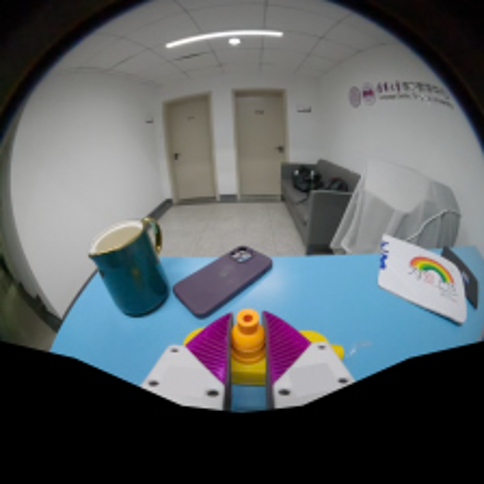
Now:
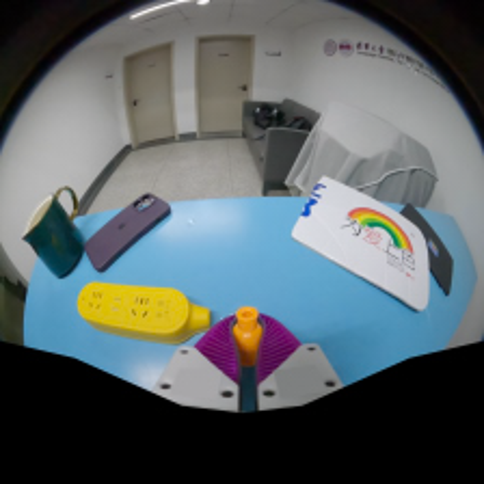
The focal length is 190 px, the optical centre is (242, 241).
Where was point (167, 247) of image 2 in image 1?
[278, 298]
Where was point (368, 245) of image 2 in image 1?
[427, 284]
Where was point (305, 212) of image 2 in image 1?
[382, 265]
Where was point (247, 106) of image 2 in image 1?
[285, 169]
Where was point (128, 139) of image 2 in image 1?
[169, 193]
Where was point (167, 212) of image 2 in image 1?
[269, 266]
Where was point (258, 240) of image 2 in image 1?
[356, 290]
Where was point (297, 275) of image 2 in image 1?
[389, 314]
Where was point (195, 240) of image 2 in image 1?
[304, 292]
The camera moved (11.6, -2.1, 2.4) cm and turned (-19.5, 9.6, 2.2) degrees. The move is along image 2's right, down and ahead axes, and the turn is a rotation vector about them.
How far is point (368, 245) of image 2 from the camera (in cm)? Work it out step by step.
In image 1: (427, 284)
Lens distortion: too large to triangulate
Depth ~ 26.2 cm
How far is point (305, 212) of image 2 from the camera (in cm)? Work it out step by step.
In image 1: (382, 265)
Lens distortion: too large to triangulate
Depth ~ 31.1 cm
